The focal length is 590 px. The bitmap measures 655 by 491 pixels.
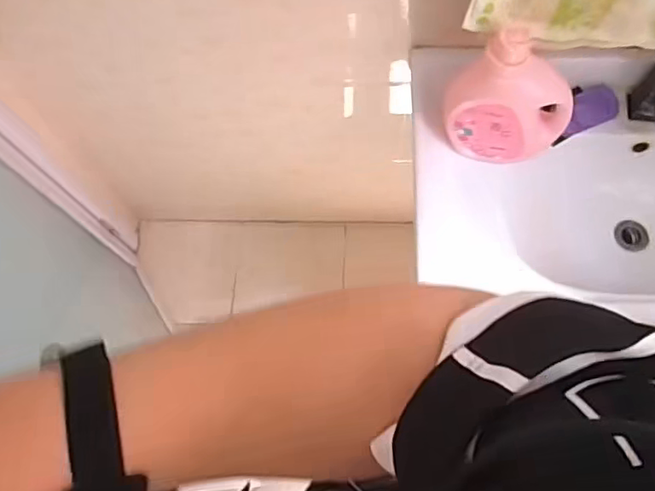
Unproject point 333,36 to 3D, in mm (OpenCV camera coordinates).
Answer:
(12, -372, 1006)

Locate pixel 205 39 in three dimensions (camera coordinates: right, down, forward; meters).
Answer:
(-0.211, -0.361, 1.009)

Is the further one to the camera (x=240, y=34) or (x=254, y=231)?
(x=254, y=231)

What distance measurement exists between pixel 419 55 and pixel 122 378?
0.797 m

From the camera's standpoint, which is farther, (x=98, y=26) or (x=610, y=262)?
(x=610, y=262)

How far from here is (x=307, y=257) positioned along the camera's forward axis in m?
1.730

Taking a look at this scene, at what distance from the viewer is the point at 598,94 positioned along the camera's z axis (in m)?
0.975

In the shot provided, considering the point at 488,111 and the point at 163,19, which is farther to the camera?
the point at 163,19

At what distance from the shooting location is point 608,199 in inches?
41.35

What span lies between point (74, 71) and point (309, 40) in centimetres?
42.0

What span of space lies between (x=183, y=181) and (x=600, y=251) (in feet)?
3.306

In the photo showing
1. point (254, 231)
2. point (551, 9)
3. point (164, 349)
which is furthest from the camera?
point (254, 231)

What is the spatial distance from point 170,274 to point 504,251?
1.045m

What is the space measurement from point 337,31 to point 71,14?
42.6 centimetres

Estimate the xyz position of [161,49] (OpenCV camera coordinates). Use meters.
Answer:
(-0.292, -0.350, 1.032)

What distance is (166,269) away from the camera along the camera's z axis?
169.1 cm

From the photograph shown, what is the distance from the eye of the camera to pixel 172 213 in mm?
1594

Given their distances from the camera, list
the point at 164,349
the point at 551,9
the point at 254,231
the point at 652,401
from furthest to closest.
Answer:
the point at 254,231 → the point at 551,9 → the point at 164,349 → the point at 652,401

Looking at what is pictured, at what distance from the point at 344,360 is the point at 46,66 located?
0.959 meters

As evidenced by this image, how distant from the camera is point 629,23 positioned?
0.757m

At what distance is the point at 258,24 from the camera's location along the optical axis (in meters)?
0.962

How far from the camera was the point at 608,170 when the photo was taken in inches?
41.01

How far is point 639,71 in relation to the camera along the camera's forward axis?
0.963 meters
